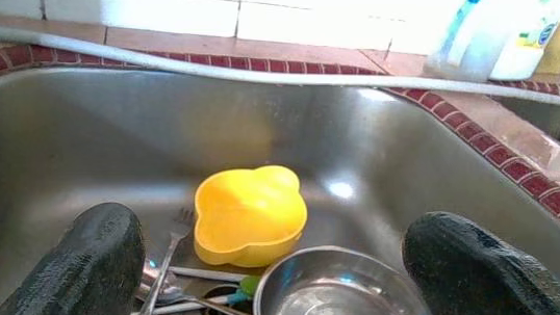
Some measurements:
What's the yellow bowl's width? 4in
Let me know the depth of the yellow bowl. 17in
